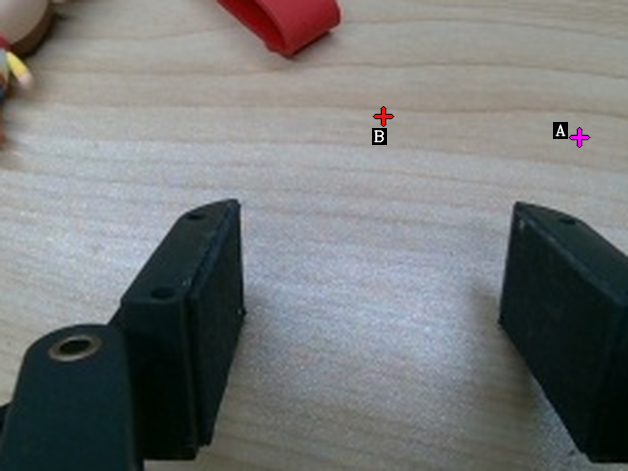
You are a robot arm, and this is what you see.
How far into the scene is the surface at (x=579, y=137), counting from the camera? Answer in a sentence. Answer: It's 5.0 inches away.
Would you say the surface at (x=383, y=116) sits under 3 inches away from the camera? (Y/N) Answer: N
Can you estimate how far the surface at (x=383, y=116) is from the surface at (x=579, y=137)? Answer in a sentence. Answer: My estimate is 1.8 inches.
